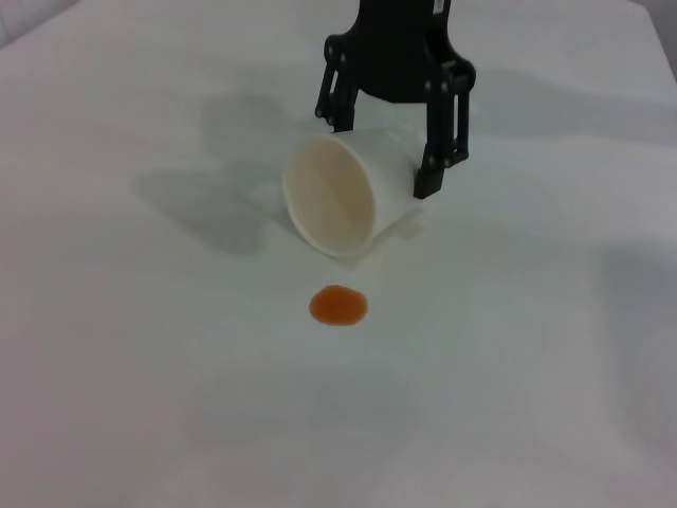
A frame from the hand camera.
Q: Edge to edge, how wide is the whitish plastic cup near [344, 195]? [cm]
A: 7.8
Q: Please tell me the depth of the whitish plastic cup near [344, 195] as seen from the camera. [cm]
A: 38.3
